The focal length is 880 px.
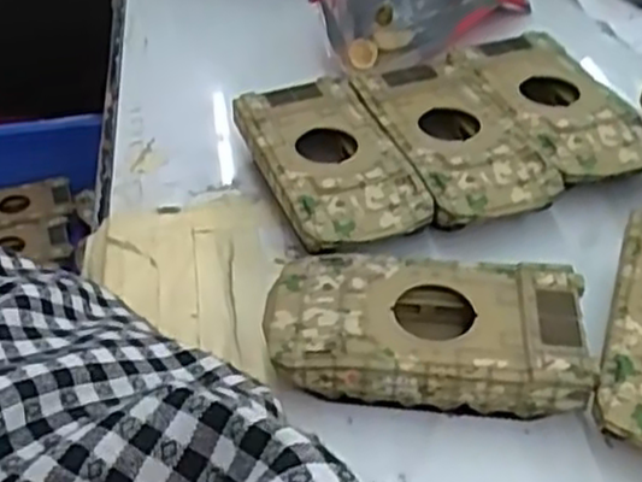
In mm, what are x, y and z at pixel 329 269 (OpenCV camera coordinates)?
(3, 9, 297)

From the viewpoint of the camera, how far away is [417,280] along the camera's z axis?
11.50 inches

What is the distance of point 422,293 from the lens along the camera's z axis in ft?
0.961

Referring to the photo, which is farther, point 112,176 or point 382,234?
point 112,176

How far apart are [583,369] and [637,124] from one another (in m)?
0.139

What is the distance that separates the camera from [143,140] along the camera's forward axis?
1.270 feet

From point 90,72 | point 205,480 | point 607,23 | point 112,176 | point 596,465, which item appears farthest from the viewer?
point 90,72

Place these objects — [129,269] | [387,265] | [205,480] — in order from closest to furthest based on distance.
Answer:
[205,480] → [387,265] → [129,269]

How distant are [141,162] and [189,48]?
0.439ft

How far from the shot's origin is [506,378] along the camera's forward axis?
0.861 feet

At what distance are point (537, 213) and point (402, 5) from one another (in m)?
0.193

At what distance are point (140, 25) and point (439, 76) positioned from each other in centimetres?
18.2

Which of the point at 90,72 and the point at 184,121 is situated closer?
the point at 184,121

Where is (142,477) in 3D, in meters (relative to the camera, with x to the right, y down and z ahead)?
(-0.032, 0.043, 0.159)

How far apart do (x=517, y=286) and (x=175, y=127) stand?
28.7 cm

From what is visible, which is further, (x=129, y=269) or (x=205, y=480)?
(x=129, y=269)

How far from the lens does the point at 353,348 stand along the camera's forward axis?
0.883 feet

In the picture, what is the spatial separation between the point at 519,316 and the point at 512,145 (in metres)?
0.092

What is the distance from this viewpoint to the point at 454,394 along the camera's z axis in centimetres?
26.7

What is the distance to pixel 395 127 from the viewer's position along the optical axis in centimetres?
35.8

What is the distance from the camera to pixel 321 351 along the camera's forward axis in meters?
0.270

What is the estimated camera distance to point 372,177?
0.331m

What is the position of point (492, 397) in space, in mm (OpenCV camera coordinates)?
(50, 46, 266)
